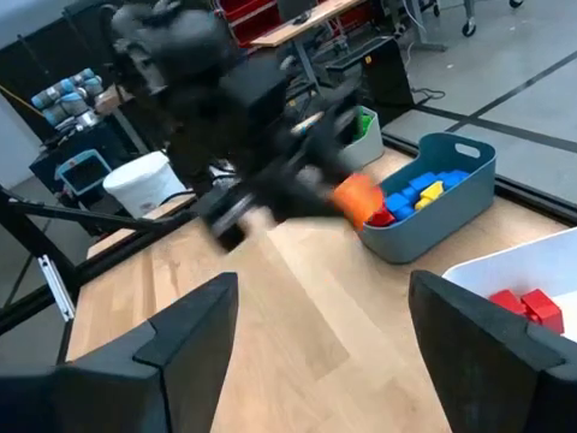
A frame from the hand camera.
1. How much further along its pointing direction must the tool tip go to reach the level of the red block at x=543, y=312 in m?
0.198 metres.
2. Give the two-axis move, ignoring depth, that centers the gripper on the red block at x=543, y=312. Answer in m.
Right 0.217 metres and down 0.143 metres.
